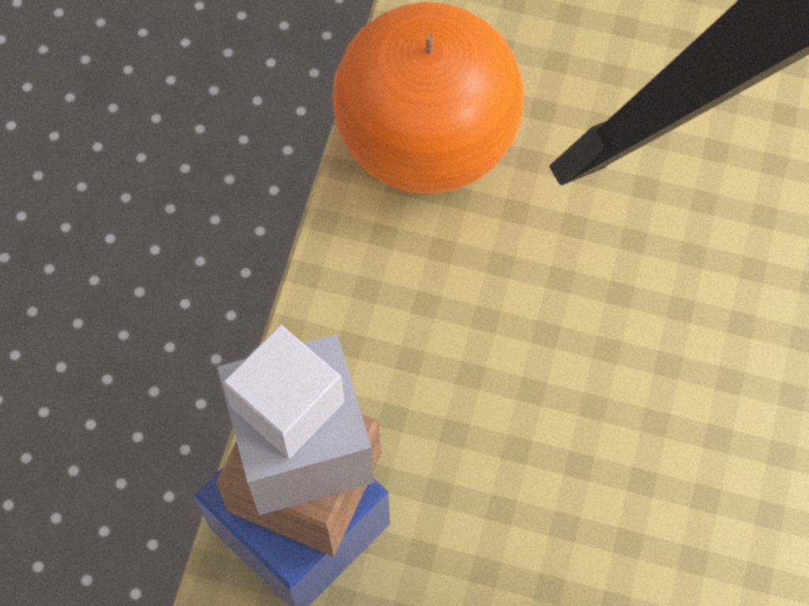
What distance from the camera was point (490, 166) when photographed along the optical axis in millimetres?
610

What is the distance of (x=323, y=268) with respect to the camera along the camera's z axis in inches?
24.76

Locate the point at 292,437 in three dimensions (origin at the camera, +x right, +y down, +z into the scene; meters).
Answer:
(-0.033, 0.039, 0.452)

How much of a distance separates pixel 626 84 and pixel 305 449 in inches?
10.59

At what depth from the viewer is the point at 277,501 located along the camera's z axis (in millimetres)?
490

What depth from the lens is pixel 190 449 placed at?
56.92 inches

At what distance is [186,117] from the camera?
1.58 m

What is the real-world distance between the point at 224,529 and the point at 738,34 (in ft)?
0.98

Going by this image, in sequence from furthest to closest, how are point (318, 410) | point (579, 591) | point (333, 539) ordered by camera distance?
point (579, 591), point (333, 539), point (318, 410)

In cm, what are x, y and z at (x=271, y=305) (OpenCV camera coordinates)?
(-12.9, 0.3, 150.1)

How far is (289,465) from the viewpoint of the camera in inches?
18.29

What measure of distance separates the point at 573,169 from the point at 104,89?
1.28 metres

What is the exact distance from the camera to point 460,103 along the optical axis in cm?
58.4

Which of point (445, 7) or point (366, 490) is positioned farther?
point (445, 7)

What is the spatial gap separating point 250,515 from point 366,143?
0.510ft

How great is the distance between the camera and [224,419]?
145.7 centimetres

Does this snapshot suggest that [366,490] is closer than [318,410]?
No

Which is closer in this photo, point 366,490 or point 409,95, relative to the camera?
point 366,490

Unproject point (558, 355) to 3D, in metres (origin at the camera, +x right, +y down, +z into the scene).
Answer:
(0.061, 0.021, 0.614)

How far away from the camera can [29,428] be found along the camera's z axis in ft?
4.77

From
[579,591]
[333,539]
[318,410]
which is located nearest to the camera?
[318,410]

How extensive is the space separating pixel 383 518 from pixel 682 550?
0.11 m

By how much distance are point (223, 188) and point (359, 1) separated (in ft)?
0.85
